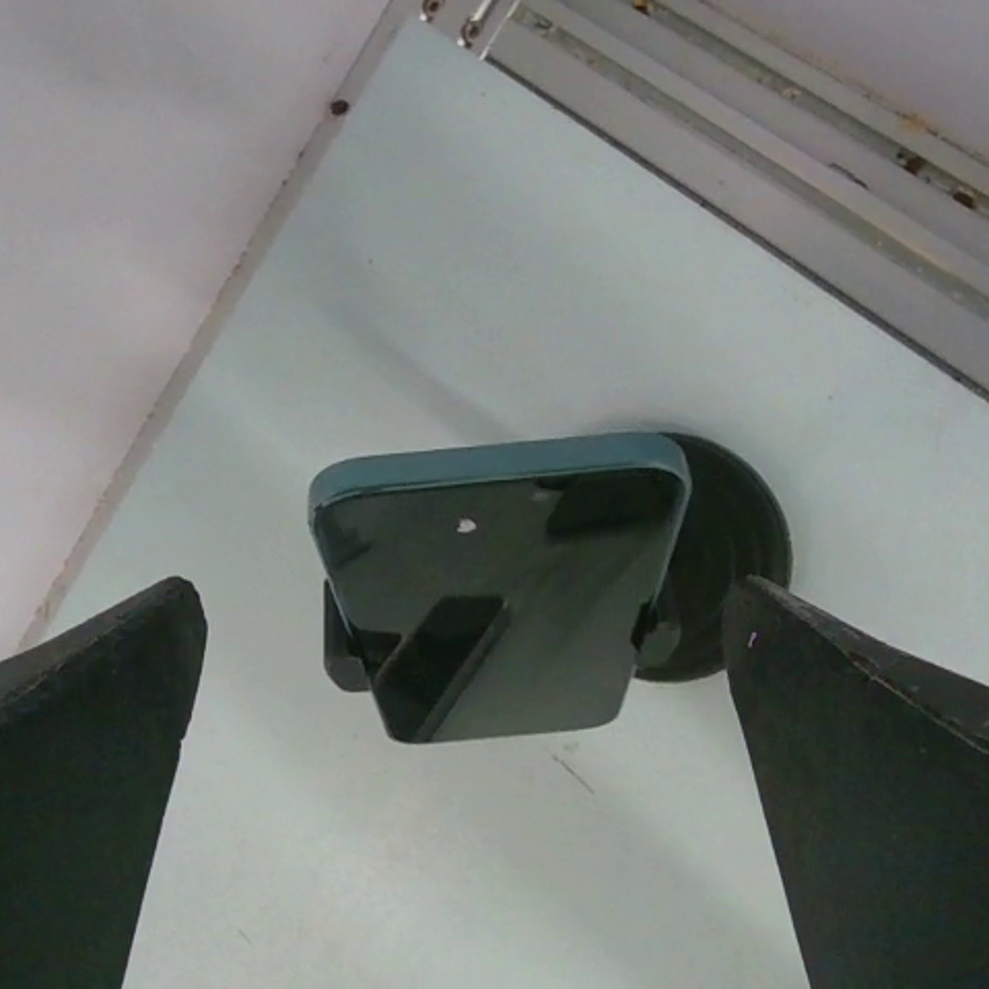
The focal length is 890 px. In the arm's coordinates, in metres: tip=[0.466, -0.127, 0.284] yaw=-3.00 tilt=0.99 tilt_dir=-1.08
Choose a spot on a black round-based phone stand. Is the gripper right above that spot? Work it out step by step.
Black round-based phone stand: pixel (730, 538)
Spot straight below the gripper: (557, 582)
Offset right in the image ≈ -0.007 m (measured parallel to the ground, though from here the point appears right of the landing spot)
Offset up in the image ≈ 0.003 m
Image right, in the arm's axes = (cos(yaw), sin(yaw)) = (cos(-3.00), sin(-3.00)) = (-0.990, -0.141)
Image up, in the arm's axes = (-sin(yaw), cos(yaw)) = (0.141, -0.990)
Move = offset right × image right + offset up × image up = -0.007 × (-0.990, -0.141) + 0.003 × (0.141, -0.990) = (0.007, -0.002) m
Goal = tip + move = (0.466, -0.127) + (0.007, -0.002) = (0.473, -0.129) m
Distance to move = √(0.007² + (-0.002)²) = 0.007 m
Lined up (within 0.02 m)? 0.007 < 0.02, so yes
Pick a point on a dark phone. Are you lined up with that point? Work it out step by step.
Dark phone: pixel (501, 582)
Spot straight below the gripper: (557, 582)
Offset right in the image ≈ -0.011 m
Offset up in the image ≈ 0.001 m
Image right, in the arm's axes = (cos(yaw), sin(yaw)) = (cos(-3.00), sin(-3.00)) = (-0.990, -0.141)
Image up, in the arm's axes = (-sin(yaw), cos(yaw)) = (0.141, -0.990)
Move = offset right × image right + offset up × image up = -0.011 × (-0.990, -0.141) + 0.001 × (0.141, -0.990) = (0.011, 0.001) m
Goal = tip + move = (0.466, -0.127) + (0.011, 0.001) = (0.477, -0.126) m
Distance to move = √(0.011² + 0.001²) = 0.011 m
Lined up (within 0.02 m)? 0.011 < 0.02, so yes
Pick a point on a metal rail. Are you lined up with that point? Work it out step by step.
Metal rail: pixel (922, 229)
Spot straight below the gripper: (557, 582)
Offset right in the image ≈ 0.070 m
Offset up in the image ≈ 0.135 m
Image right, in the arm's axes = (cos(yaw), sin(yaw)) = (cos(-3.00), sin(-3.00)) = (-0.990, -0.141)
Image up, in the arm's axes = (-sin(yaw), cos(yaw)) = (0.141, -0.990)
Move = offset right × image right + offset up × image up = 0.070 × (-0.990, -0.141) + 0.135 × (0.141, -0.990) = (-0.050, -0.144) m
Goal = tip + move = (0.466, -0.127) + (-0.050, -0.144) = (0.416, -0.271) m
Distance to move = √((-0.050)² + (-0.144)²) = 0.152 m
Lined up (within 0.02 m)? 0.152 ≥ 0.02, so no
